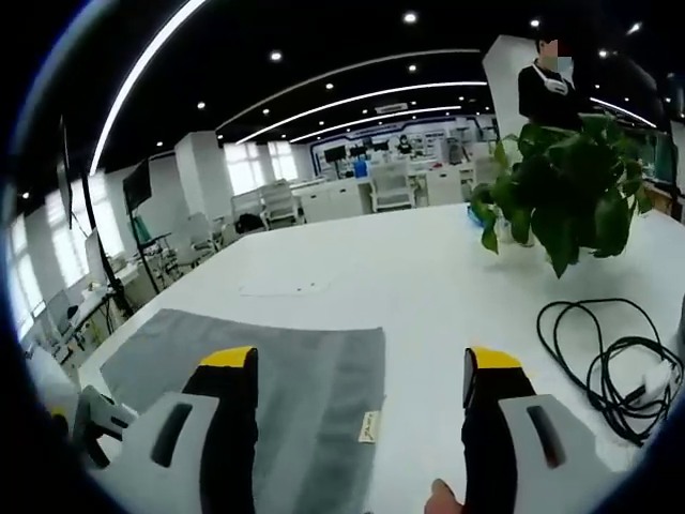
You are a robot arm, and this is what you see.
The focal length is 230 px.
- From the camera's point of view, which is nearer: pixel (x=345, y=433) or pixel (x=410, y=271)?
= pixel (x=345, y=433)
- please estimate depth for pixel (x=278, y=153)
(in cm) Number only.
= 583
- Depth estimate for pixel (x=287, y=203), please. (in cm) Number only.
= 292
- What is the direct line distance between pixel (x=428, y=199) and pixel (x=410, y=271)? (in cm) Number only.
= 228
